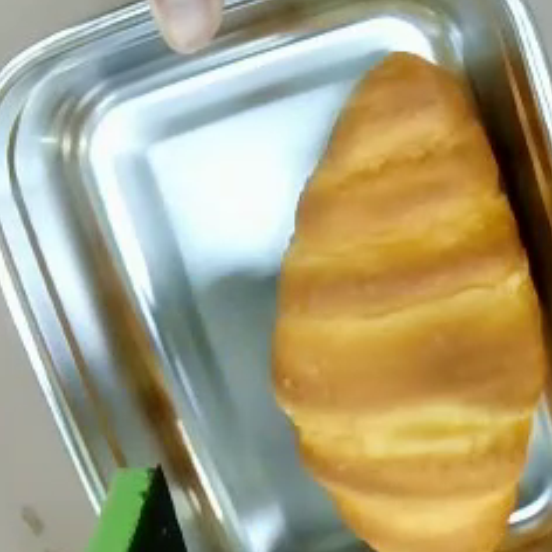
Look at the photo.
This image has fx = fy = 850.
> how long is the golden-brown bread
4.6 in.
> Measured side to side, is the golden-brown bread larger than 5 in? Answer yes or no.
No.
> How much distance lies between the steel container seen at (71, 146) and the golden-brown bread seen at (410, 321), point to point?
3.9 in.
